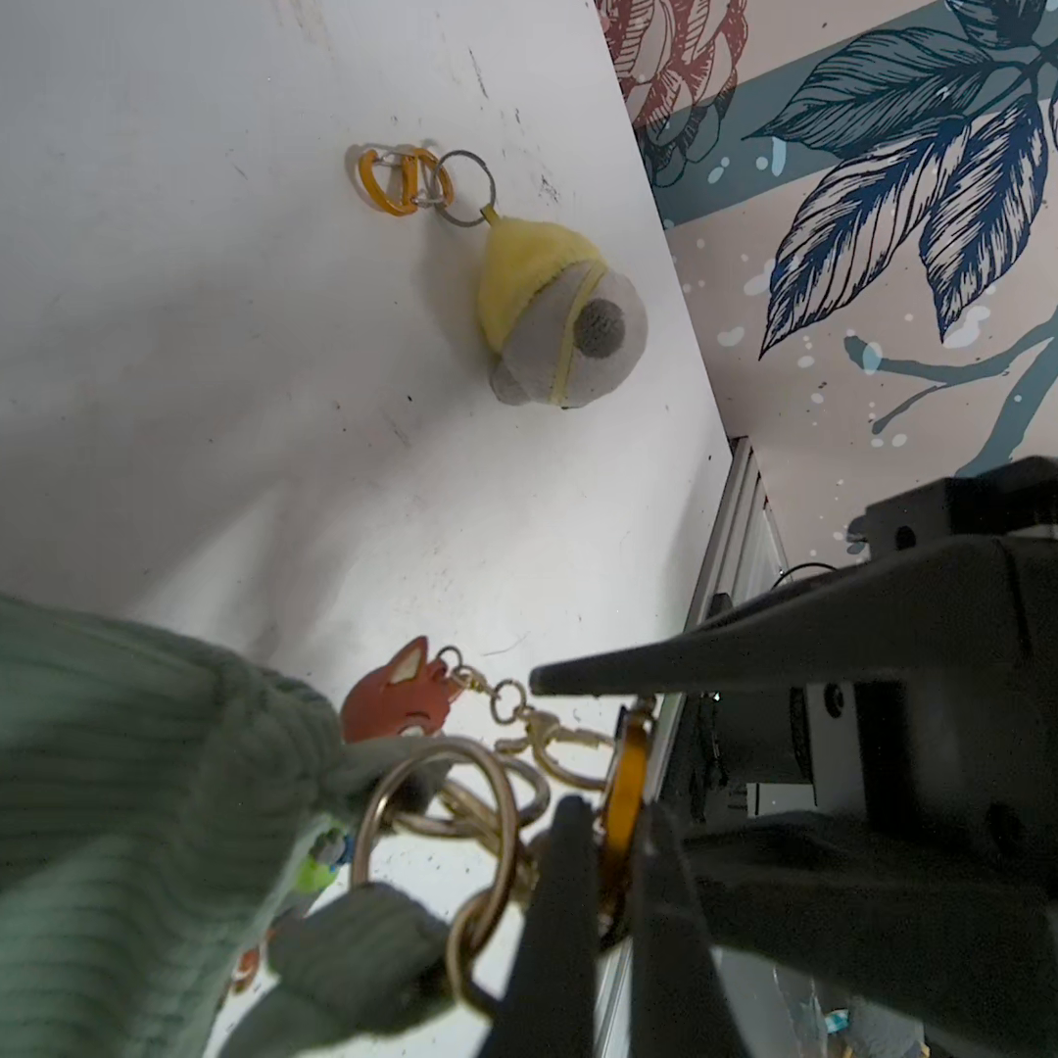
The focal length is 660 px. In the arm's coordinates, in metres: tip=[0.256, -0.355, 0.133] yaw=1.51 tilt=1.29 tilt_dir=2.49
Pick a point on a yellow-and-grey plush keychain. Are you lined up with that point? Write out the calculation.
Yellow-and-grey plush keychain: pixel (560, 312)
Going straight down, the gripper lands at: (135, 825)
Error right in the image ≈ 0.082 m
Error up in the image ≈ 0.168 m
Image right, in the arm's axes = (cos(yaw), sin(yaw)) = (cos(1.51), sin(1.51)) = (0.061, 0.998)
Image up, in the arm's axes = (-sin(yaw), cos(yaw)) = (-0.998, 0.061)
Move = error right * image right + error up * image up = 0.082 * (0.061, 0.998) + 0.168 * (-0.998, 0.061) = (-0.163, 0.092) m
New position = tip + move = (0.256, -0.355) + (-0.163, 0.092) = (0.093, -0.263) m
Distance to move = sqrt((-0.163)^2 + 0.092^2) = 0.187 m
Lined up (within 0.02 m)? 0.187 >= 0.02, so no
